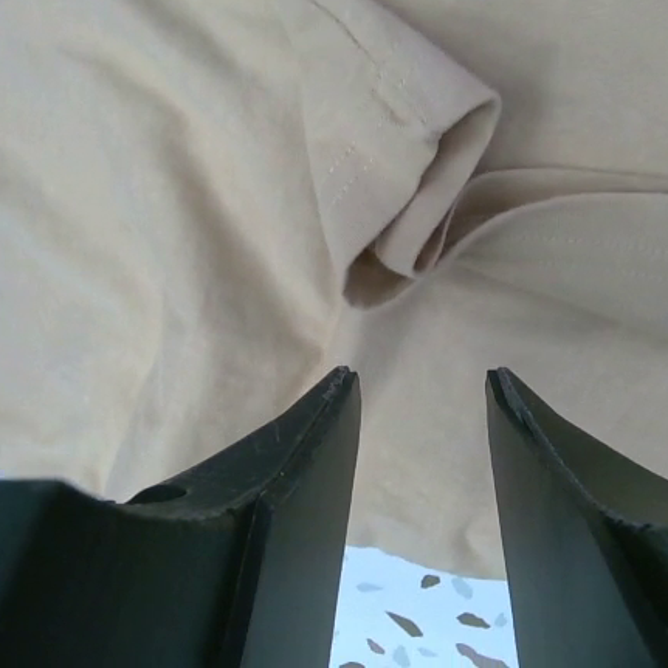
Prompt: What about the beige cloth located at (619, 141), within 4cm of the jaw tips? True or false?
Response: False.

